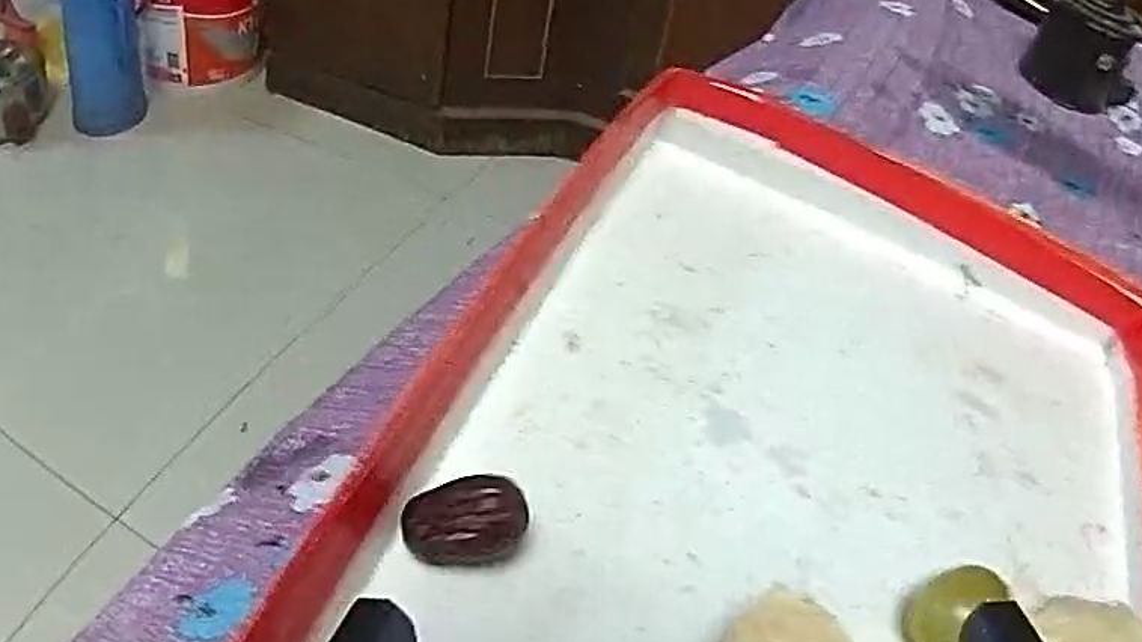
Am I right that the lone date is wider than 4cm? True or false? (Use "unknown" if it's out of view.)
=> False.
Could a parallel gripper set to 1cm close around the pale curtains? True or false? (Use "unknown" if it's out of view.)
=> unknown
